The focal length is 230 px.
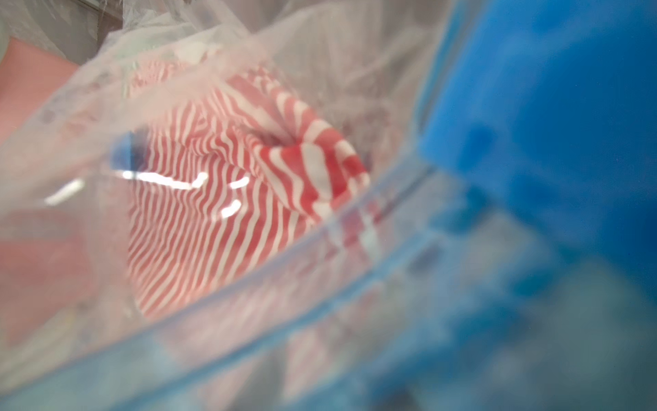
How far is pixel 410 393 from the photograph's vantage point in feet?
0.252

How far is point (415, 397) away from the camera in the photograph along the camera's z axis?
76 millimetres

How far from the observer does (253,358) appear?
0.443ft

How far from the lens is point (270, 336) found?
126 mm

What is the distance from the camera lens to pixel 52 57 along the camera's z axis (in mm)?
315

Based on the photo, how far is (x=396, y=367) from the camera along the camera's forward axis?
79mm
